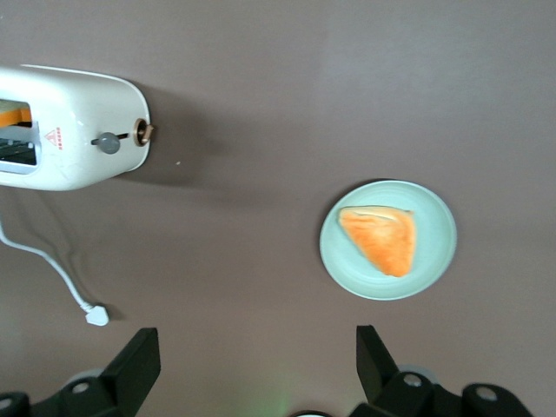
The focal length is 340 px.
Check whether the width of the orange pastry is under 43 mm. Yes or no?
No
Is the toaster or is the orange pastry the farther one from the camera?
orange pastry
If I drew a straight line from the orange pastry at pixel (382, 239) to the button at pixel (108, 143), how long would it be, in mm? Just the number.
376
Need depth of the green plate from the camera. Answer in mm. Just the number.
520
